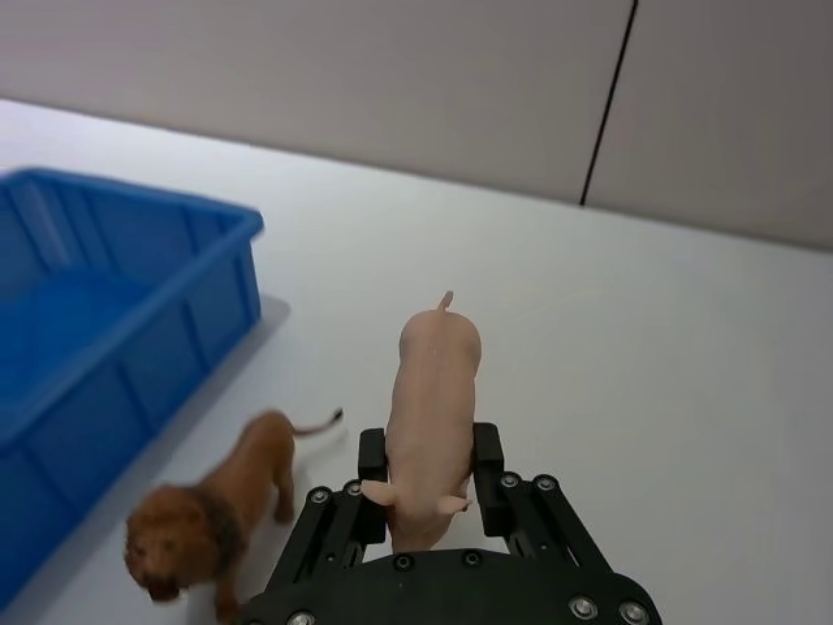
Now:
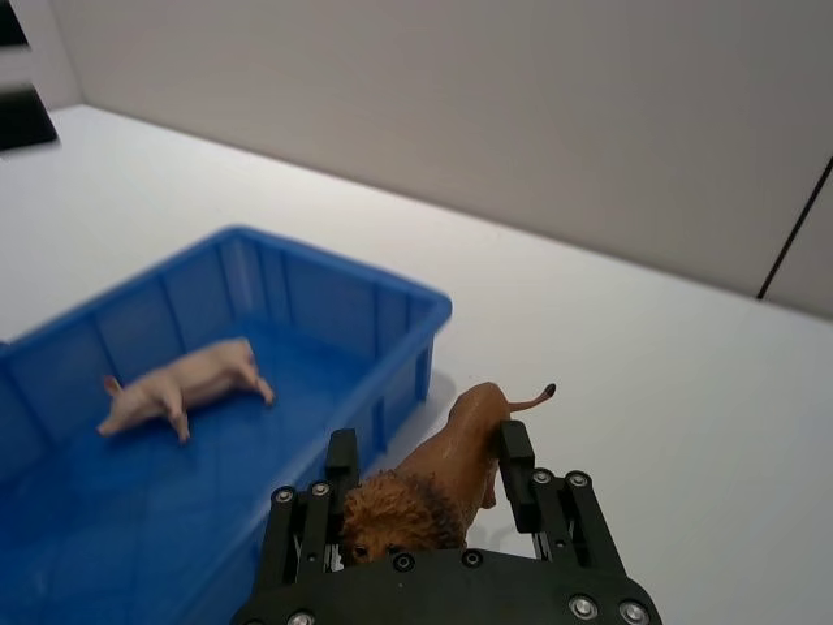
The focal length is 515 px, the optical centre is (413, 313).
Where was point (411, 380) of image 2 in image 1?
[232, 299]
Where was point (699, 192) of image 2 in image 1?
[514, 107]
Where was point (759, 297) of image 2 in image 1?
[581, 203]
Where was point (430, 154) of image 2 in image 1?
[262, 97]
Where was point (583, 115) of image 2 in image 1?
[400, 40]
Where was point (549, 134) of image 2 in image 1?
[373, 64]
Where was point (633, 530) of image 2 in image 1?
hidden
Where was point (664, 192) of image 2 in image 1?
[484, 111]
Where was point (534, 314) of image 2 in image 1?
[372, 237]
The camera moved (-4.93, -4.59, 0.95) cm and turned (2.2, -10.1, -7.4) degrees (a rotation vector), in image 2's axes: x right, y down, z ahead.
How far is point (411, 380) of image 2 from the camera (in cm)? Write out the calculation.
Match in image 1: (232, 299)
Lens distortion: small
Corrected for the turn = (232, 299) rotated by (-2.2, 10.1, 7.4) degrees = (331, 302)
Parallax in x = 331 - 411 = -80 px
Pixels from centre = 331 - 413 = -82 px
Depth = (focal length * move right - pixels from centre * move ahead) / parallax = (515 * (-4.93) - (-82) * 0.95) / (-80) = (-2538.95 - (-77.9)) / (-80) = -2461.05 / (-80) = 30.8 cm
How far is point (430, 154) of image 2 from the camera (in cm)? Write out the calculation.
Match in image 1: (262, 97)
Lens distortion: small
Corrected for the turn = (262, 97) rotated by (-2.2, 10.1, 7.4) degrees = (384, 115)
Parallax in x = 384 - 430 = -46 px
Pixels from centre = 384 - 413 = -29 px
Depth = (focal length * move right - pixels from centre * move ahead) / parallax = (515 * (-4.93) - (-29) * 0.95) / (-46) = (-2538.95 - (-27.55)) / (-46) = -2511.4 / (-46) = 54.6 cm
